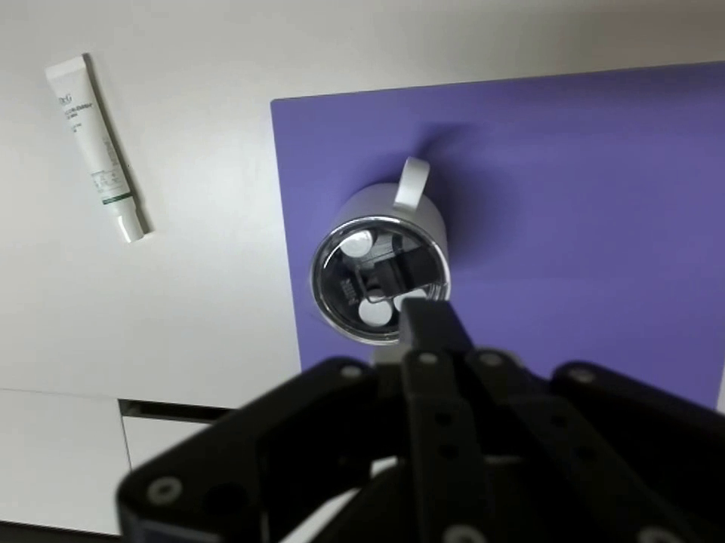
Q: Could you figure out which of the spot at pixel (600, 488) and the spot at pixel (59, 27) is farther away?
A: That's the spot at pixel (59, 27).
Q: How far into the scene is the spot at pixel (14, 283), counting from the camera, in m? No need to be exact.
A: 0.48 m, roughly.
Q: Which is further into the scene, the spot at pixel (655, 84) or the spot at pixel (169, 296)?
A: Probably the spot at pixel (169, 296).
